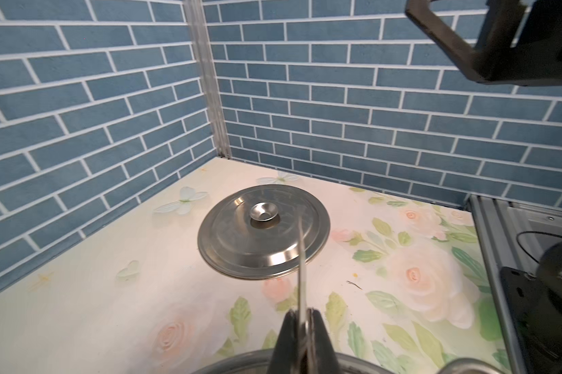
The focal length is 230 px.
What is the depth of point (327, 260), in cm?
39.1
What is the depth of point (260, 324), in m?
0.311
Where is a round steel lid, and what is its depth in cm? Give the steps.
Position in the image: (247, 240)
Opposite edges: (198, 245), (329, 217)
Size in the image = √((329 - 198)² + (245 - 217)²) = 134 px
True size ≈ 25.1 cm
Distance = focal length · true size / size in the image = 230 · 25.1 / 134 = 43.1 cm
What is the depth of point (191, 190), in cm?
56.6
